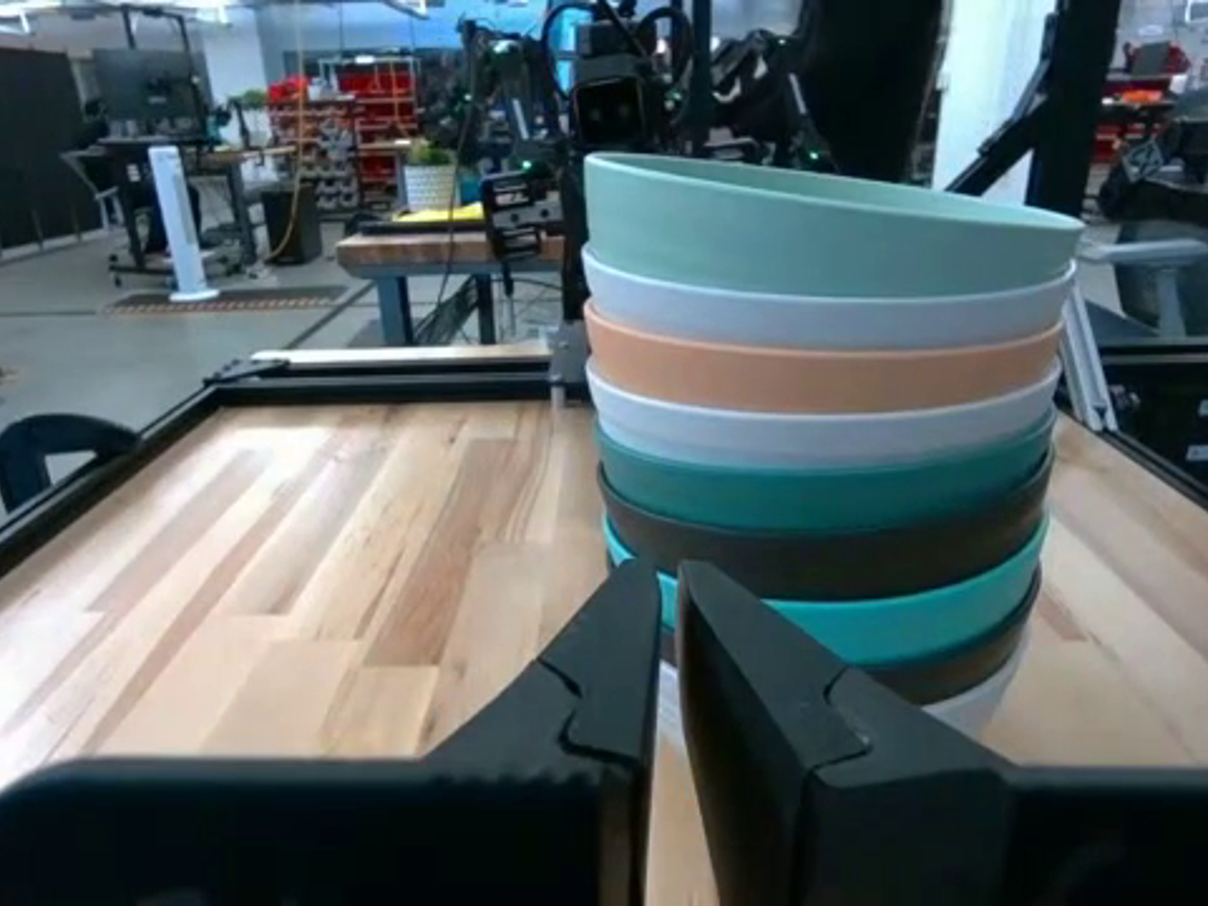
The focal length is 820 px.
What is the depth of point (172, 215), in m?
4.98
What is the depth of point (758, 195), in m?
0.19
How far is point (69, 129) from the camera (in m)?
5.33
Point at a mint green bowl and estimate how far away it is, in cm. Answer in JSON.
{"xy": [741, 227], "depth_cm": 20.0}
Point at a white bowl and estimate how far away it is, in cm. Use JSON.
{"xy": [675, 310], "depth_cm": 21.7}
